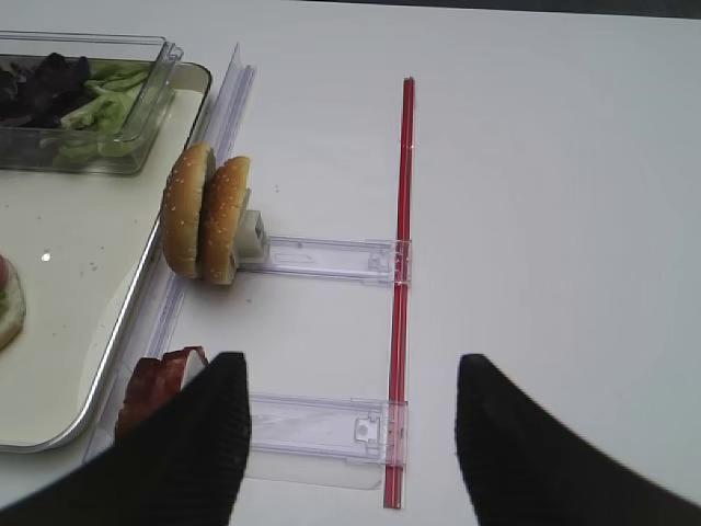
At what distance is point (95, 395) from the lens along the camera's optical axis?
0.325 m

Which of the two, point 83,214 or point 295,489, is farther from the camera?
point 83,214

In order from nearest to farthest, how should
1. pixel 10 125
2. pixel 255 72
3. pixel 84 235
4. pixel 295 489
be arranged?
pixel 295 489
pixel 84 235
pixel 10 125
pixel 255 72

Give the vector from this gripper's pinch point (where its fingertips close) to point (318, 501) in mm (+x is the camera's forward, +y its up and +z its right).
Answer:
(189, -113, -20)

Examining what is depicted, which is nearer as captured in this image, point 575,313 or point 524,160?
point 575,313

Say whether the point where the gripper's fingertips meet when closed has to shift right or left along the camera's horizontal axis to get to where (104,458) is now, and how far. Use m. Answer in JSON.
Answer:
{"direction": "left", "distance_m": 0.035}

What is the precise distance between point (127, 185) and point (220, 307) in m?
0.148

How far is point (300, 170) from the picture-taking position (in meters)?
0.462

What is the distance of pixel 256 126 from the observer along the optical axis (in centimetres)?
49.5

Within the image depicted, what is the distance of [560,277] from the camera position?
39.8 cm

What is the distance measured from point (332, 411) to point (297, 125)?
0.887 ft

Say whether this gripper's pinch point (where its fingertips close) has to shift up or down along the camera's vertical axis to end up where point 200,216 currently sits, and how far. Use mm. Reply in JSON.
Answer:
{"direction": "up", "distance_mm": 52}

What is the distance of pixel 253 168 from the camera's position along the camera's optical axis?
18.25 inches

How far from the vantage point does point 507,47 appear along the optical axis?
22.33 inches

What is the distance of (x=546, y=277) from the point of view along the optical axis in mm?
398

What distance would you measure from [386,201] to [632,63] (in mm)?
318

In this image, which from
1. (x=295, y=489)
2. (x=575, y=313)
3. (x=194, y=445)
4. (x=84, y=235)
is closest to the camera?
(x=194, y=445)

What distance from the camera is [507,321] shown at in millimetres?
376

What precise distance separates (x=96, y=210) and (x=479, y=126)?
33.8 centimetres

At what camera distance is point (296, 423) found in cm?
33.3

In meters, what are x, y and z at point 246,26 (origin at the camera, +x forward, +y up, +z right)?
(0.590, 0.241, -0.117)

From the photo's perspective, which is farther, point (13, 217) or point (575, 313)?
point (13, 217)

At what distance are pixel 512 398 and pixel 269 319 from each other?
29.6 centimetres

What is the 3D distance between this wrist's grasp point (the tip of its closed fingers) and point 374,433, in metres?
0.226

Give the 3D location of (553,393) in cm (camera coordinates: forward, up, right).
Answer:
(34.5, -9.5, 12.8)

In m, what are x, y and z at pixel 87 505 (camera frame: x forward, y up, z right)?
(0.065, -0.031, -0.032)

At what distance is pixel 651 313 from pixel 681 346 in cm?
2.8
